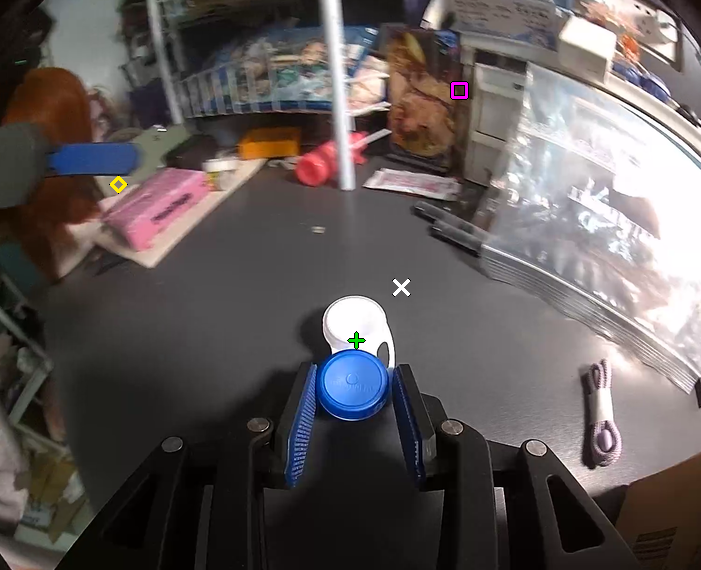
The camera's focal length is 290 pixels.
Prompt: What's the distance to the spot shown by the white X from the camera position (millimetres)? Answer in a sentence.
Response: Seen from the camera, the spot shown by the white X lies at a depth of 177 millimetres.

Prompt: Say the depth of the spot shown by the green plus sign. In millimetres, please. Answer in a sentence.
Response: The distance from the camera to the spot shown by the green plus sign is 125 millimetres.

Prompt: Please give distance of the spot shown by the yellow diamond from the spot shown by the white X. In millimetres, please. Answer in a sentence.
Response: The Euclidean distance from the spot shown by the yellow diamond to the spot shown by the white X measures 410 millimetres.

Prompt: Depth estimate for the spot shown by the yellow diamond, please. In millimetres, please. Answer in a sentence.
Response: The distance between the camera and the spot shown by the yellow diamond comes out to 295 millimetres.

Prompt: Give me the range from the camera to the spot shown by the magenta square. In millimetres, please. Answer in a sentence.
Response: From where the picture was taken, the spot shown by the magenta square is about 210 millimetres away.

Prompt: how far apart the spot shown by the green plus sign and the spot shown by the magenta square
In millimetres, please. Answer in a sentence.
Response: The real-world distance between the spot shown by the green plus sign and the spot shown by the magenta square is approximately 246 millimetres.

